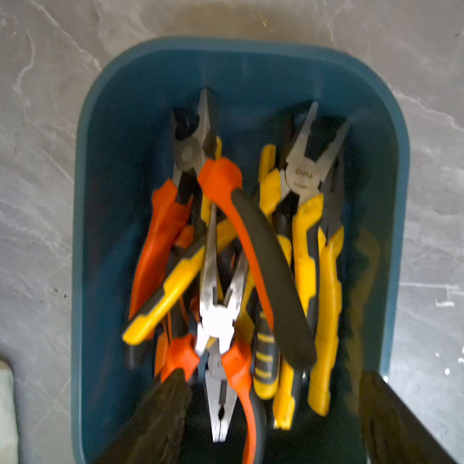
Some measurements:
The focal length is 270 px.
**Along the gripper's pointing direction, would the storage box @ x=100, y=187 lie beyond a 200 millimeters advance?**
No.

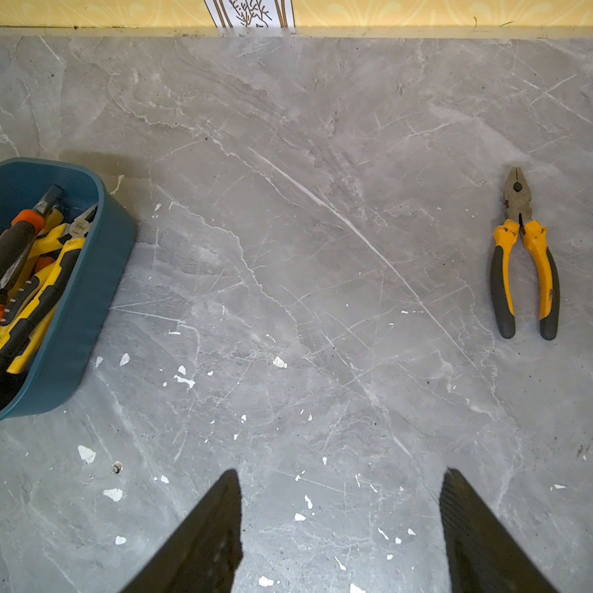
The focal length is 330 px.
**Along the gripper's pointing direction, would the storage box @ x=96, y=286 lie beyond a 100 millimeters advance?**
Yes.

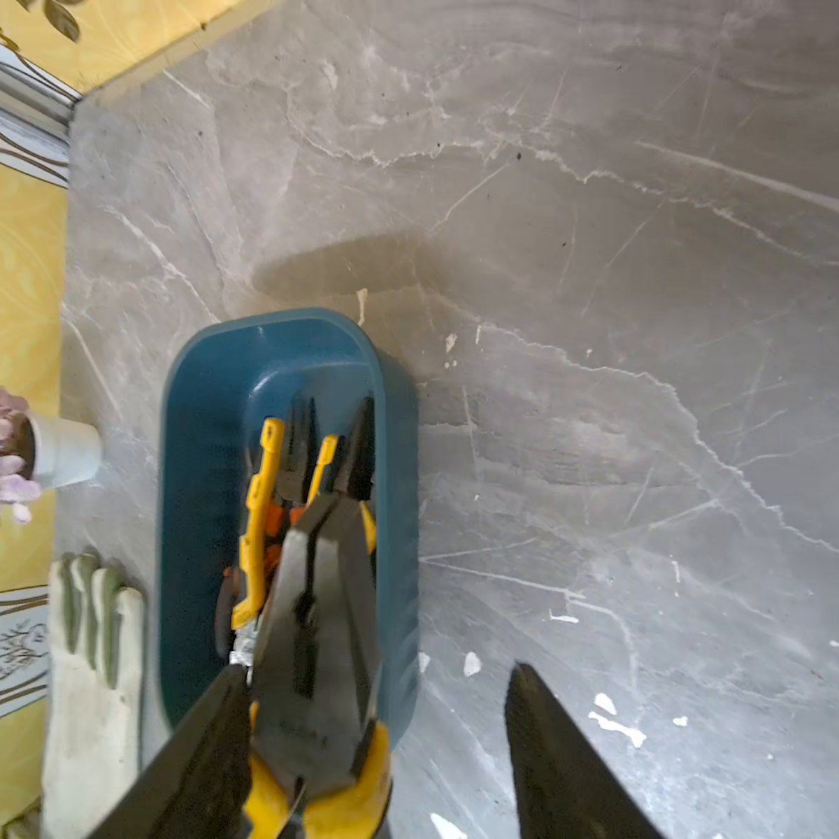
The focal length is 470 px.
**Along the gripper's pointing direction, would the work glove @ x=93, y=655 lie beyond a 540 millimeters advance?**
No.

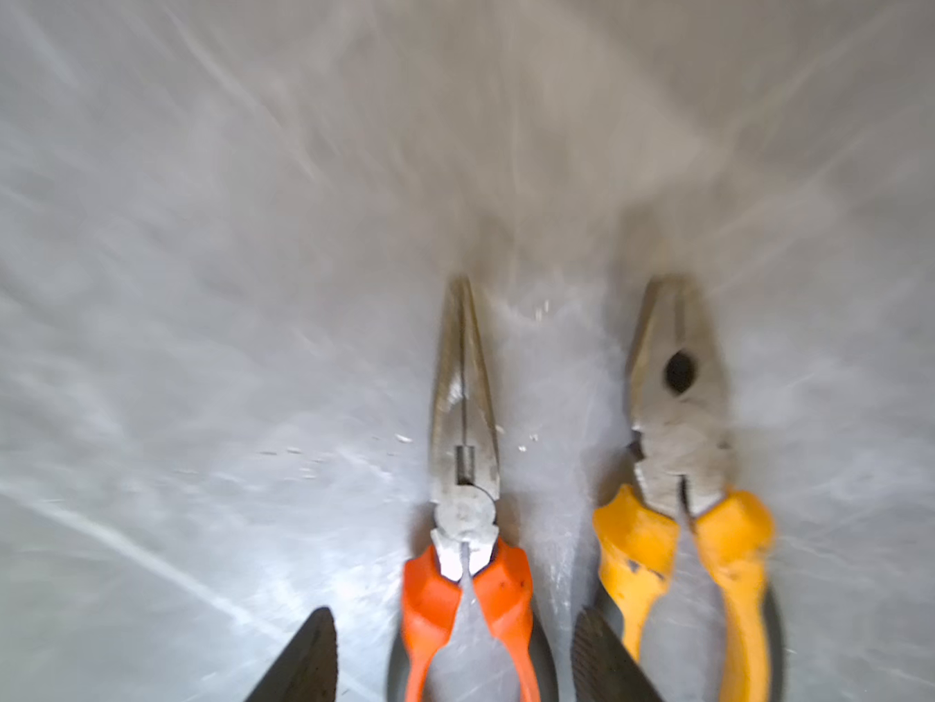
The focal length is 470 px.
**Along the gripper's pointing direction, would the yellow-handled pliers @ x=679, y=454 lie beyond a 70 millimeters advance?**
No.

